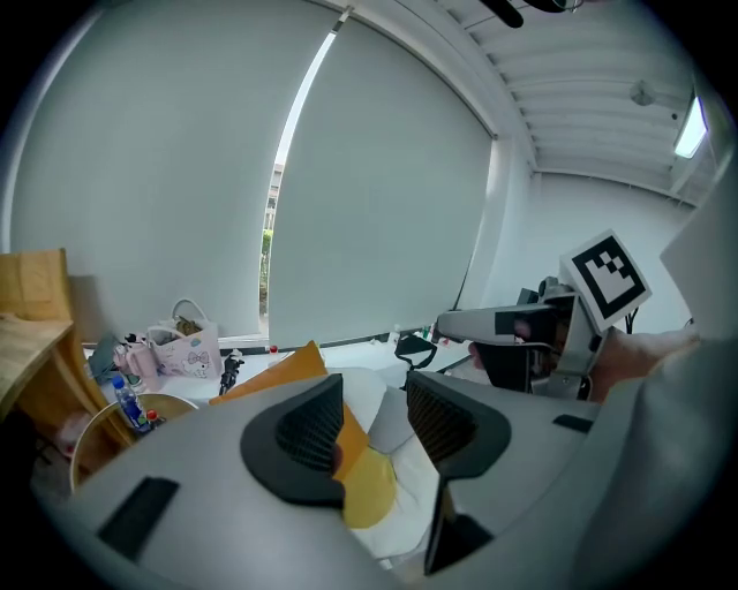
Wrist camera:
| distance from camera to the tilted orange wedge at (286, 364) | 51.6 centimeters |
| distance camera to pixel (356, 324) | 106.0 centimeters |
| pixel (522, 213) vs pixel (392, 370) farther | pixel (522, 213) |
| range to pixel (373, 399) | 76.8 centimeters |
